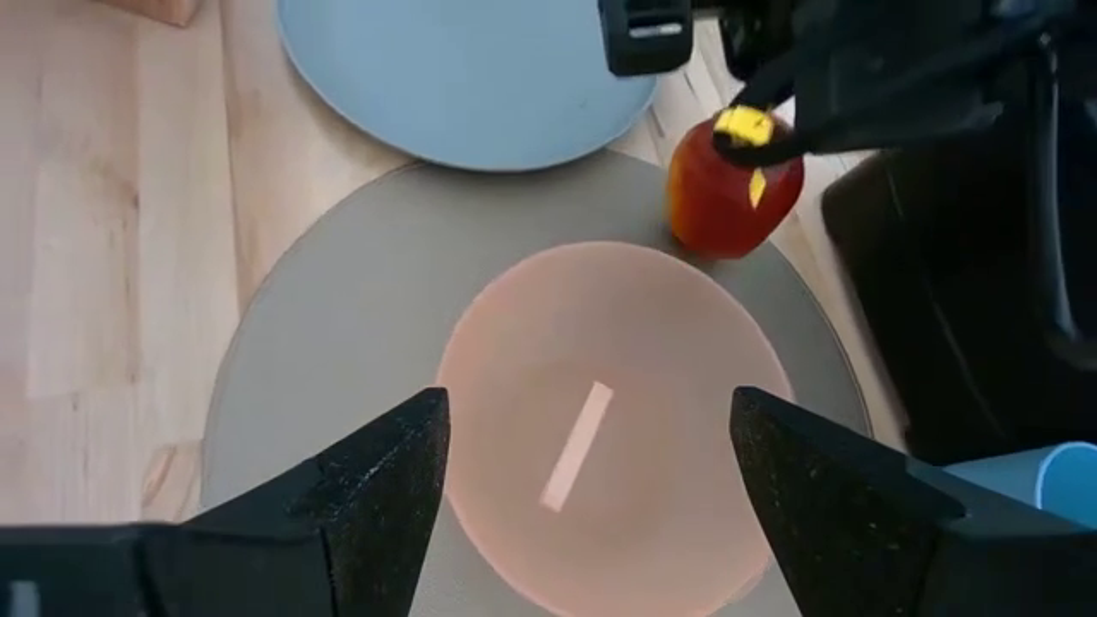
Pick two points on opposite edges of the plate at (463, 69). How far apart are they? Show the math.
True span ≈ 23.3 cm
Edges: (311, 85), (657, 85)
Span in pixels = 657 - 311 = 346 px
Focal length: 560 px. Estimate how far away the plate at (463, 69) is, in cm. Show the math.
Depth = focal length * true span / span in pixels = 560 * 23.3 / 346 = 37.7 cm
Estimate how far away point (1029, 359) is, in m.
0.29
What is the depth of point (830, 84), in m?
0.20
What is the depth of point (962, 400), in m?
0.33
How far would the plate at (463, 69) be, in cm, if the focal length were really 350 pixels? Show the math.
Depth = focal length * true span / span in pixels = 350 * 23.3 / 346 = 23.6 cm
